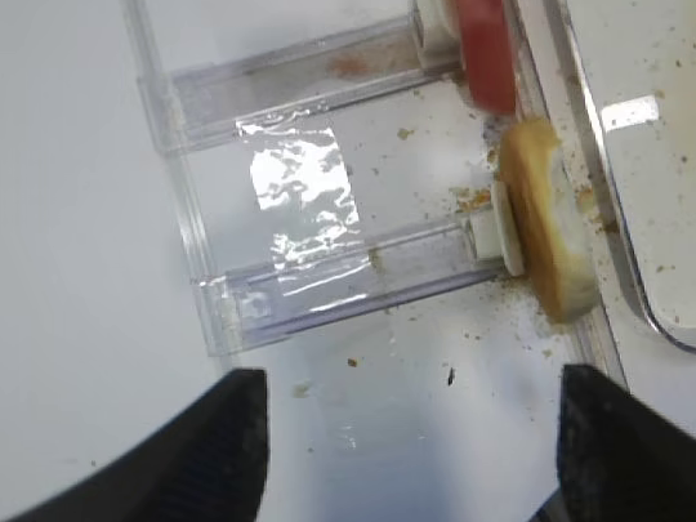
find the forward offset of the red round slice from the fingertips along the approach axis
16.4 centimeters ahead.
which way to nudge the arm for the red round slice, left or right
right
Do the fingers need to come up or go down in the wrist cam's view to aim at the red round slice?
Up, in the camera frame.
